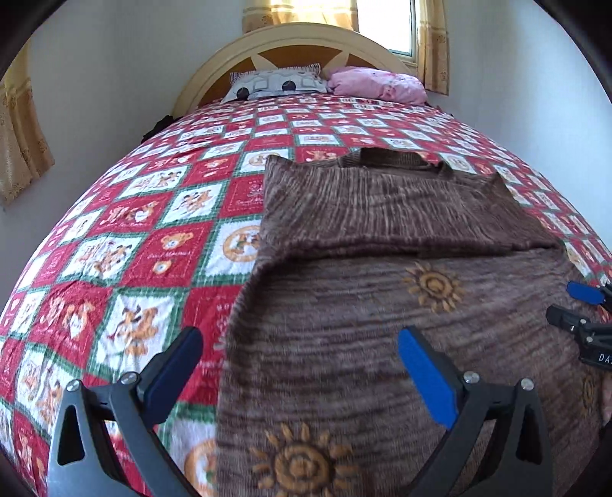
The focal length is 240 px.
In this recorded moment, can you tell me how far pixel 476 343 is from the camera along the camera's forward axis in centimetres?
12.4

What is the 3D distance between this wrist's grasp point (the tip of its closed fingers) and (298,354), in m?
0.024

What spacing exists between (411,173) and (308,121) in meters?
0.381

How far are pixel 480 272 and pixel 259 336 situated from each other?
19.9 cm

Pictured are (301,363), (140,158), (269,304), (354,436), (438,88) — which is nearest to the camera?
(354,436)

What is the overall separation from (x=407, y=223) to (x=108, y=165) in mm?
1877

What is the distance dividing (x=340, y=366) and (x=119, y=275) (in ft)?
0.753

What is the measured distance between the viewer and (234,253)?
20.7 cm

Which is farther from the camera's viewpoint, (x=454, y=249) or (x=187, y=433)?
(x=454, y=249)

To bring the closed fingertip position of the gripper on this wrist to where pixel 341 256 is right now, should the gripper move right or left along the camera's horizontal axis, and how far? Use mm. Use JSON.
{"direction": "right", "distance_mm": 36}

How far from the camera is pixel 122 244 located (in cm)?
23.3

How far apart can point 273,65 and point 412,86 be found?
896 mm

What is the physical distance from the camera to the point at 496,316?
134mm

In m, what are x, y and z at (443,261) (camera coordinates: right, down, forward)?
(0.130, 0.001, 0.182)

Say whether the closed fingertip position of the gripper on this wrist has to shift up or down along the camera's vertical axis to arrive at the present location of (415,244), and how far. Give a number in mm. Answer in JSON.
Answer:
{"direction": "up", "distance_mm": 48}

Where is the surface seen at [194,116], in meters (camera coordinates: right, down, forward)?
(-0.485, -0.672, 0.863)

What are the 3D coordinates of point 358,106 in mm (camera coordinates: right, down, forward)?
(235, -604, 752)

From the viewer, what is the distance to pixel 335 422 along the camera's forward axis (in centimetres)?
10.4

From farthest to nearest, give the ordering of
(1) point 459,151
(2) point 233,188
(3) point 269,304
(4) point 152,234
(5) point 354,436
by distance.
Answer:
(1) point 459,151 > (2) point 233,188 > (4) point 152,234 > (3) point 269,304 > (5) point 354,436

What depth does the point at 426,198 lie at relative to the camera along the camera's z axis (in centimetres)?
24.0

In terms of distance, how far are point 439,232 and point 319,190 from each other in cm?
13.8

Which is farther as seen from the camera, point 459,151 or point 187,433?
point 459,151

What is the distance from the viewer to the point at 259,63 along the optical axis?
112.5 cm

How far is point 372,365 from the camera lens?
0.127m

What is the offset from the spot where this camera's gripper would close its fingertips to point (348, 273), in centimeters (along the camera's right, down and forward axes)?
(3.9, -2.4, 4.9)

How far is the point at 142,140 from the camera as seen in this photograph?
1137 millimetres

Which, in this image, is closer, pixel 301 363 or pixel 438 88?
pixel 301 363
